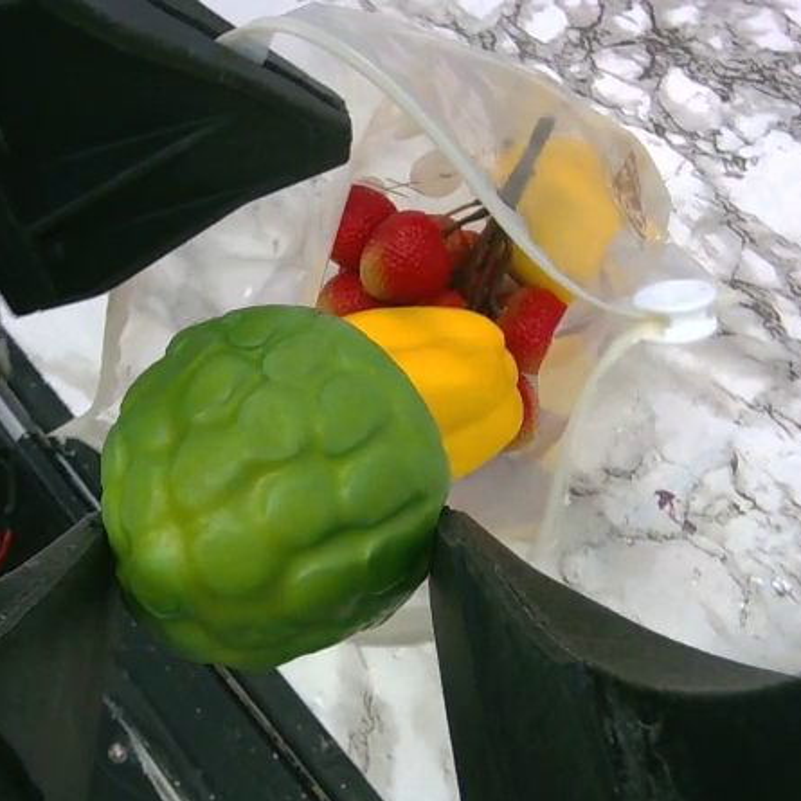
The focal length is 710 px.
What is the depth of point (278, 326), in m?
0.135
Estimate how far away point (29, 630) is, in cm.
9.0
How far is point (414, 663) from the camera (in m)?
0.368
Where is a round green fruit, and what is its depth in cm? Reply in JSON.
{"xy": [276, 468], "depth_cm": 11.7}
